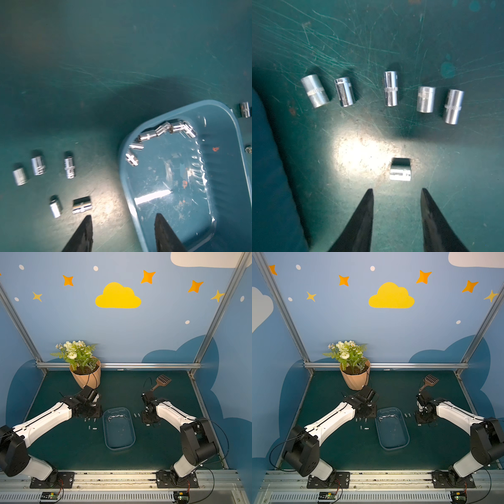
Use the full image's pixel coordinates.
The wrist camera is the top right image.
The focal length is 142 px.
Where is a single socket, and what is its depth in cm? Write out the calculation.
Position in the image: (400, 169)
Edge pixels: (390, 168), (411, 169)
Size in the image = √((411 − 390)² + (169 − 168)²) = 21 px
Actual size ≈ 1.9 cm
Depth = focal length × actual size ÷ size in the image = 142 × 1.9 ÷ 21 = 12.8 cm
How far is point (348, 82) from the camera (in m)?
0.113
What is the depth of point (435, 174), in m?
0.138
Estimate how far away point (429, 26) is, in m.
0.109
